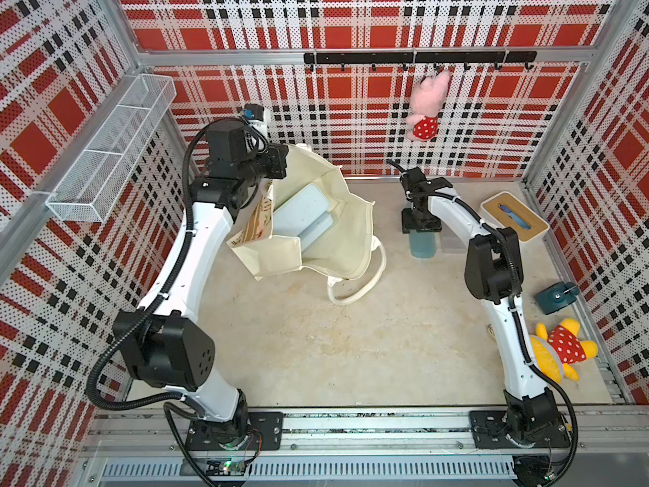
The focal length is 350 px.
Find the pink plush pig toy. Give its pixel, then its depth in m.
(422, 123), 0.997 m
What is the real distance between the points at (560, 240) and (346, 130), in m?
0.767
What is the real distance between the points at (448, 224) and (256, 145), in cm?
43.8
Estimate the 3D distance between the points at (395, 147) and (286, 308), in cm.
64.1
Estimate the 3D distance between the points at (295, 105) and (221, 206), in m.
0.608
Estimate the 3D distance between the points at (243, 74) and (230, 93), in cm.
8.2
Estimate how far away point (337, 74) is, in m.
0.979
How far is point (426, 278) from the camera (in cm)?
100.4
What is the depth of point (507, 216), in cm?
106.9
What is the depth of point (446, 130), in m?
1.146
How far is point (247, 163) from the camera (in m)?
0.652
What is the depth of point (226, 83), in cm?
99.3
